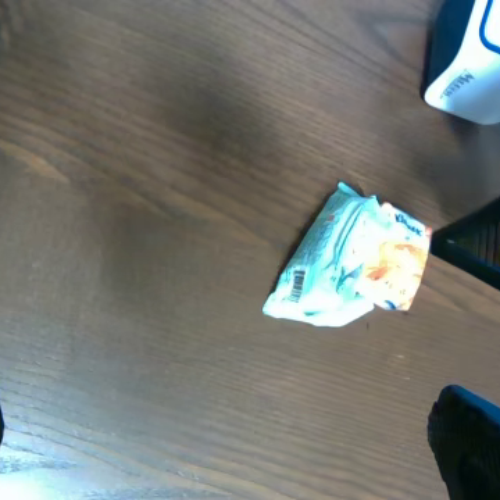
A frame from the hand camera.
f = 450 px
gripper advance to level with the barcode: 22 cm.
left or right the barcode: Right.
